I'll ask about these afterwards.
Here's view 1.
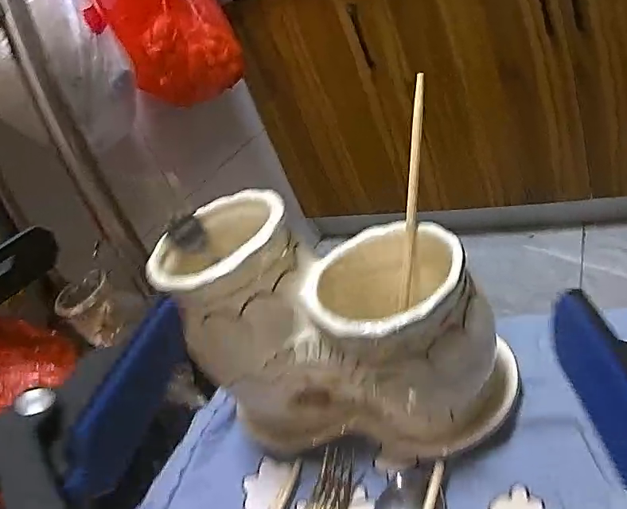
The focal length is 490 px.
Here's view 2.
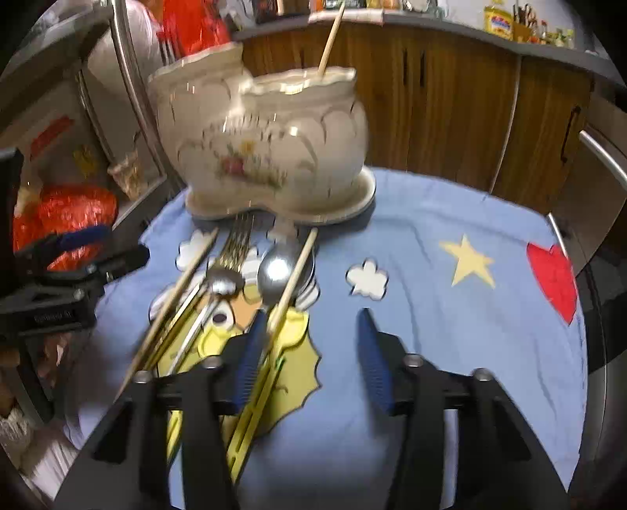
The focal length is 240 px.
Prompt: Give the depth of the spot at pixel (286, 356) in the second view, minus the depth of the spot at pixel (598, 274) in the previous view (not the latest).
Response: -80.2 cm

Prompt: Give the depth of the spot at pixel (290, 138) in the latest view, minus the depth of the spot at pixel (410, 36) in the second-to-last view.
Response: -80.2 cm

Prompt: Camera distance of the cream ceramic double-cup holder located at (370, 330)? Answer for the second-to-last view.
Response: about 21.1 cm

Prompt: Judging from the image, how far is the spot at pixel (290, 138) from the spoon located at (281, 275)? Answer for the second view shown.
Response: about 8.9 cm

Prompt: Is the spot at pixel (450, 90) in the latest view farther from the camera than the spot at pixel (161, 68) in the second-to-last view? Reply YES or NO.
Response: NO

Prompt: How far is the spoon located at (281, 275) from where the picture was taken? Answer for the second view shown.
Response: about 16.4 cm

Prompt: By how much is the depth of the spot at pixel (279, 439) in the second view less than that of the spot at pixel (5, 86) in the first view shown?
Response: 41.5 cm

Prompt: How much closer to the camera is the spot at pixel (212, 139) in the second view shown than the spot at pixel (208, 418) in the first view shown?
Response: 20.7 cm

